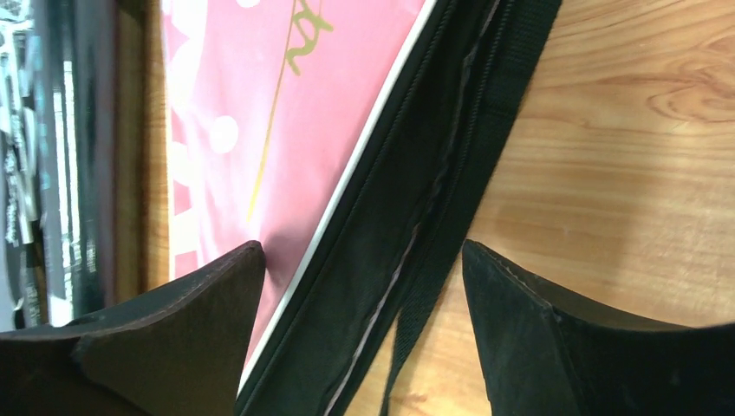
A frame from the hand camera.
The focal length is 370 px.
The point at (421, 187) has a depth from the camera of 17.0 cm.
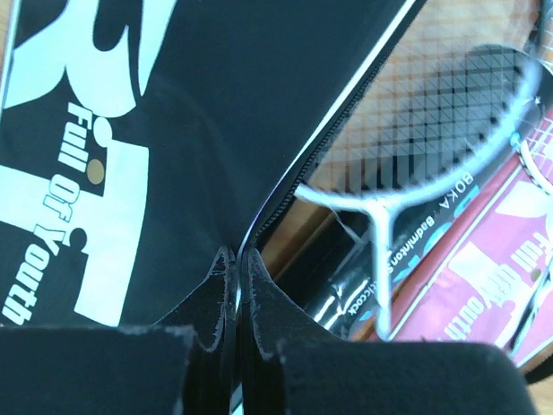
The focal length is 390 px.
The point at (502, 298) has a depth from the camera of 34.1 cm.
